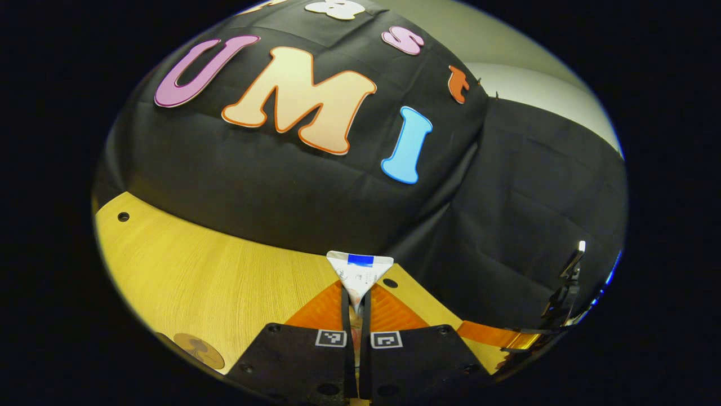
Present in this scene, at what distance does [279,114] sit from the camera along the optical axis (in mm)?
360

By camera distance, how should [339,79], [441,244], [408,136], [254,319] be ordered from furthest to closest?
[441,244] → [408,136] → [339,79] → [254,319]

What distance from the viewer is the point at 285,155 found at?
0.408 meters

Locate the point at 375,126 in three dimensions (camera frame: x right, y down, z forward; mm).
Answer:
(46, -285, 500)

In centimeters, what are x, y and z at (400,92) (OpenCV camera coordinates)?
(13.8, -45.5, 49.7)

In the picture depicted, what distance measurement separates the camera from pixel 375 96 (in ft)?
1.516

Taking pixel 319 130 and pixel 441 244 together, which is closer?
pixel 319 130

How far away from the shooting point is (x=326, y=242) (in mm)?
545

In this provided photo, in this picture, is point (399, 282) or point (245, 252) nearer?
point (245, 252)

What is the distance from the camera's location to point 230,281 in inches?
10.16

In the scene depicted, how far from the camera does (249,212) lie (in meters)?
0.409

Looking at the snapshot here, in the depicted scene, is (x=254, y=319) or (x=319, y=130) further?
(x=319, y=130)

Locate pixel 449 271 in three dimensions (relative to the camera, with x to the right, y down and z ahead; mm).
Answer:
(405, 328, 707)

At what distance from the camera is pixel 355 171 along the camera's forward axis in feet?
1.686

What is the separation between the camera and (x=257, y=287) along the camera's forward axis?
0.942 feet

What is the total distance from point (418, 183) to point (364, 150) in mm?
253

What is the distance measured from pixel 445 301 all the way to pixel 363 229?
0.575m

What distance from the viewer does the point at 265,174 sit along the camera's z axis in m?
0.398

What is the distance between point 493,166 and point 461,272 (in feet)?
1.869

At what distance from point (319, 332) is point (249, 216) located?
0.445 metres

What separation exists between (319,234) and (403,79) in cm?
67.3

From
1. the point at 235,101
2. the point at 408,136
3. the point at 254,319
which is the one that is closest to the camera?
the point at 254,319

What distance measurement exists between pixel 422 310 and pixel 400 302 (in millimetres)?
432
